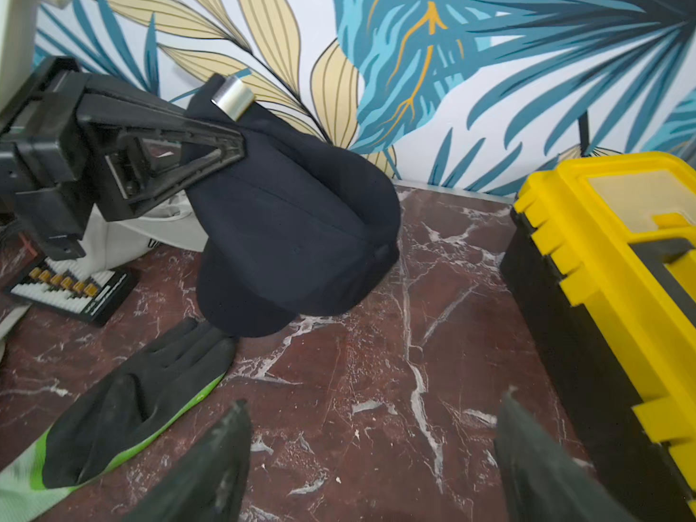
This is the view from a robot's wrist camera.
Prompt: Cropping away the upper part of the picture bit by bit, which of the glove seen at (130, 396) or the metal buckle seen at (231, 95) is the last to remain?
Response: the glove

Prompt: If a second camera were placed far out along the first camera's view direction, facing back at it, which object would it see as closer, the glove seen at (130, 396) or the metal buckle seen at (231, 95)?
Response: the glove

Prompt: If someone accidentally deleted half the image and the metal buckle seen at (231, 95) vanished, which half went, left or right?
Response: left

Prompt: Which side should I shove the metal buckle seen at (231, 95) from, right or left, so it slides out of the frame across the more distant side edge?
Response: left

